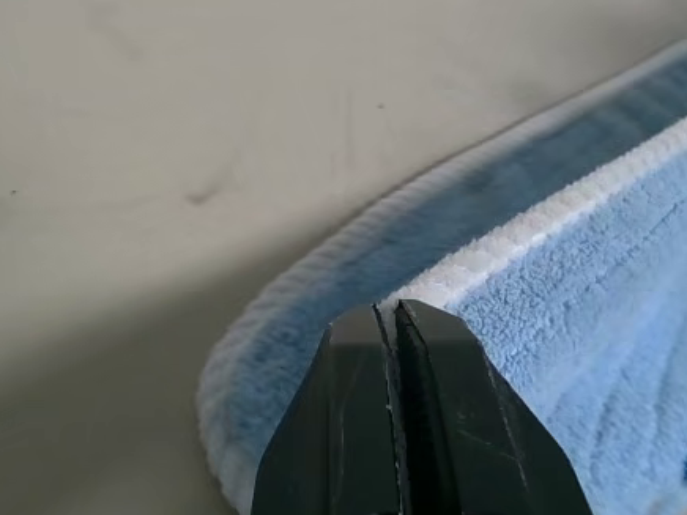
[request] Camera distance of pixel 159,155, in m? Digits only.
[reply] 0.171
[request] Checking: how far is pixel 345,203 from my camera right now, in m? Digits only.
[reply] 0.187
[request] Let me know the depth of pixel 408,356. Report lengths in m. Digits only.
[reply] 0.079
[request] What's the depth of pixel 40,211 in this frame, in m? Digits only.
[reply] 0.149
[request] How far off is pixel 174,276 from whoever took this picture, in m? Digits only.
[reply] 0.153
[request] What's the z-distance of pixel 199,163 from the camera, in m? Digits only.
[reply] 0.175
